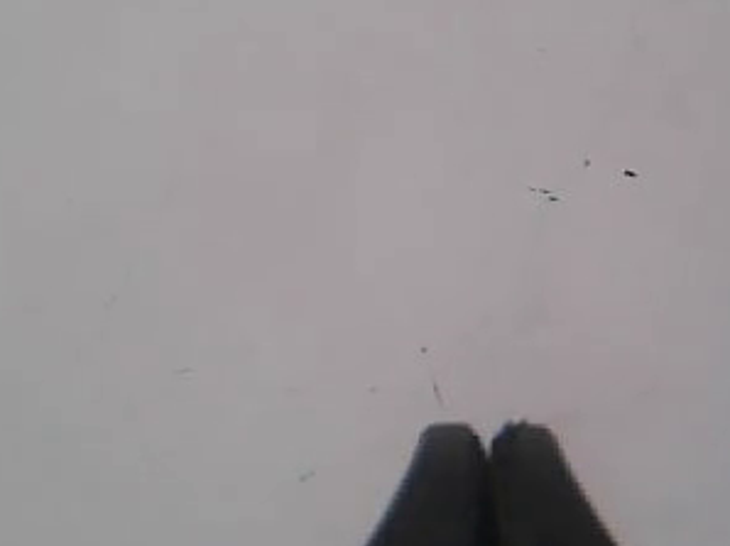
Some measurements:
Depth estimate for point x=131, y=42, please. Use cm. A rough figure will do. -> roughly 40 cm
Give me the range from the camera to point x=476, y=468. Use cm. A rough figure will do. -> roughly 10 cm
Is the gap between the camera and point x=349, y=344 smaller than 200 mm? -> no
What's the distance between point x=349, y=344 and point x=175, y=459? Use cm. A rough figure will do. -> roughly 5 cm
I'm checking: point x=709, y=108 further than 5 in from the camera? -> yes
